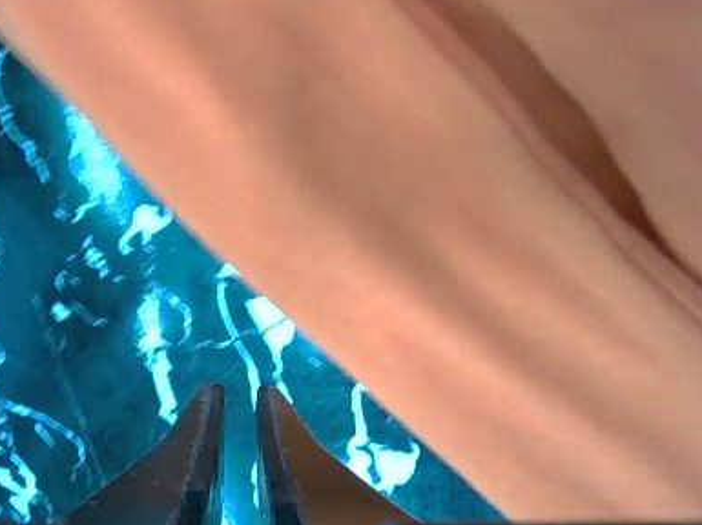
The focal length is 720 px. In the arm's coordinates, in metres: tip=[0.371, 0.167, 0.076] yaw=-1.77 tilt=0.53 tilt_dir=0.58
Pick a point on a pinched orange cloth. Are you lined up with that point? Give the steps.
Pinched orange cloth: pixel (487, 112)
Where the gripper would land: (321, 281)
Offset right in the picture ≈ 0.037 m
Offset up in the picture ≈ 0.049 m
Picture right, in the arm's axes = (cos(yaw), sin(yaw)) = (cos(-1.77), sin(-1.77)) = (-0.198, -0.980)
Picture up, in the arm's axes = (-sin(yaw), cos(yaw)) = (0.980, -0.198)
Move = offset right × picture right + offset up × picture up = 0.037 × (-0.198, -0.980) + 0.049 × (0.980, -0.198) = (0.041, -0.046) m
Goal = tip + move = (0.371, 0.167) + (0.041, -0.046) = (0.412, 0.121) m
Distance to move = √(0.041² + (-0.046)²) = 0.062 m
Lined up (within 0.02 m)? 0.062 ≥ 0.02, so no
